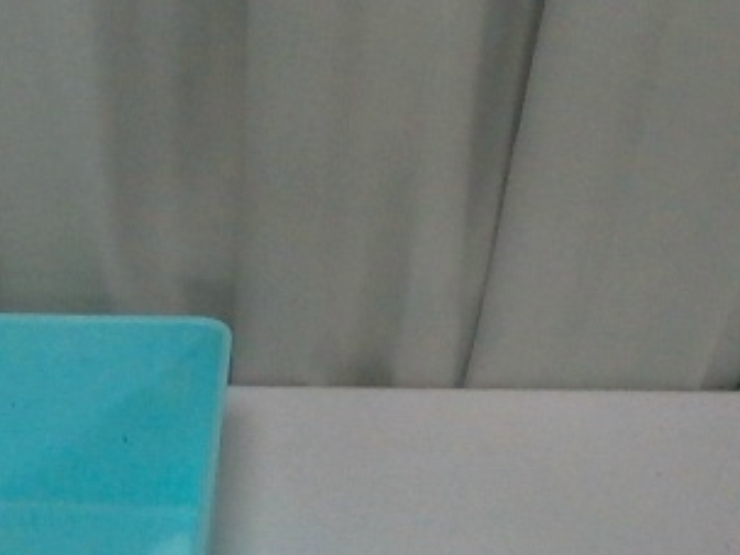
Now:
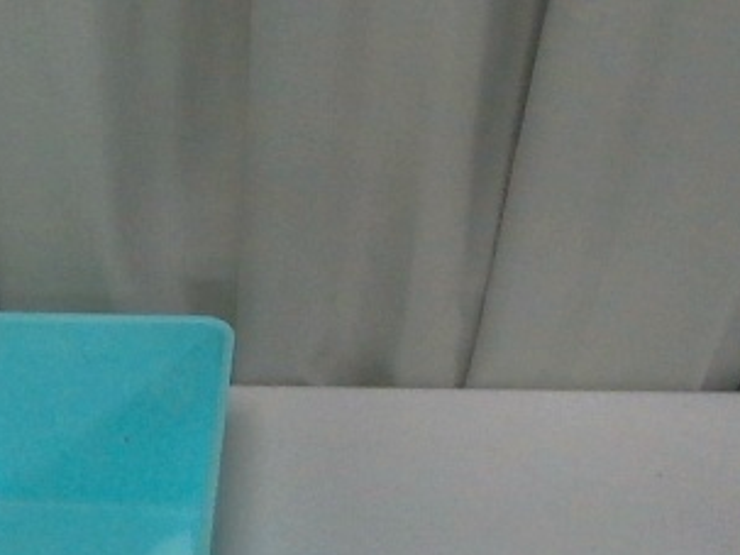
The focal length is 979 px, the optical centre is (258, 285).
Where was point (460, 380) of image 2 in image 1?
[459, 380]
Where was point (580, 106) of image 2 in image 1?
[577, 105]
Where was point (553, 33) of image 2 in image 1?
[549, 32]
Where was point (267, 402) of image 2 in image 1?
[265, 402]
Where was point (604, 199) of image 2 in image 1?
[602, 198]
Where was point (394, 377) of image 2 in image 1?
[393, 378]
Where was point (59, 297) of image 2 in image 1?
[58, 298]
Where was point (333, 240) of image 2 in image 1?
[331, 241]
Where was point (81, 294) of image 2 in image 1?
[80, 295]
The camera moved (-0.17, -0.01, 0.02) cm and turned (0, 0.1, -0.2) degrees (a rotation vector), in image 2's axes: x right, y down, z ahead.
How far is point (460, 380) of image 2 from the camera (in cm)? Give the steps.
Match in image 1: (459, 380)
Lens distortion: small
Corrected for the turn = (459, 380) rotated by (0, -0.1, 0.2) degrees = (457, 381)
Parallax in x = 457 - 460 = -3 px, too small to triangulate
Estimated depth ≈ 54.3 cm
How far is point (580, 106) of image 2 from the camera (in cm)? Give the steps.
Match in image 1: (577, 105)
Lens distortion: small
Corrected for the turn = (577, 105) rotated by (0, -0.1, 0.2) degrees = (576, 106)
Parallax in x = 576 - 580 = -4 px, too small to triangulate
Estimated depth ≈ 43.0 cm
